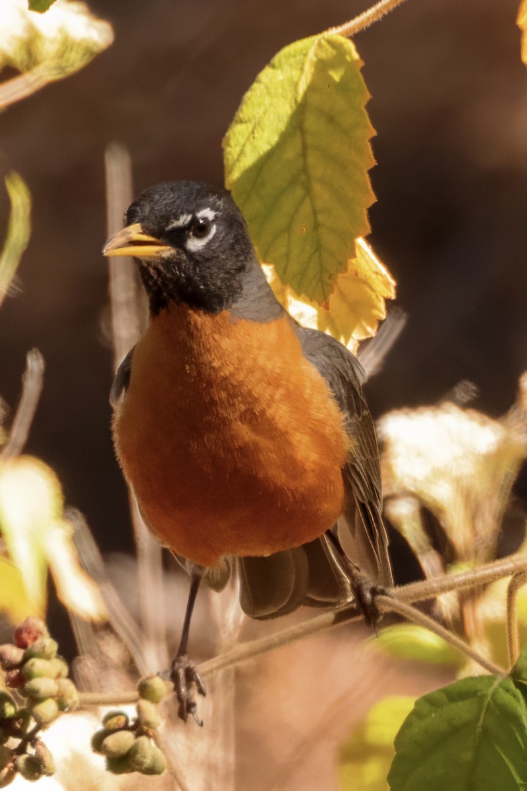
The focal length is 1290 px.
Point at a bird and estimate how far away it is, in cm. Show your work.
Position in the image: (241, 422)
Opposite edges: (166, 185), (300, 604)
Span in pixels = √((300 − 166)² + (604 − 185)²) = 440 px
True span ≈ 15.0 cm
Distance = focal length × true span ÷ span in pixels = 1290 × 15.0 ÷ 440 = 44.0 cm
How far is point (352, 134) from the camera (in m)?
0.417
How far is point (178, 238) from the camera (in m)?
0.417
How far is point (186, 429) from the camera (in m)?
0.426
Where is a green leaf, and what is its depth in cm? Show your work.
Position in the image: (305, 162)
Opposite edges: (300, 295), (307, 39)
Span in pixels = √((307 − 300)² + (295 − 39)²) = 256 px
True span ≈ 8.4 cm
Distance = focal length × true span ÷ span in pixels = 1290 × 8.4 ÷ 256 = 42.3 cm
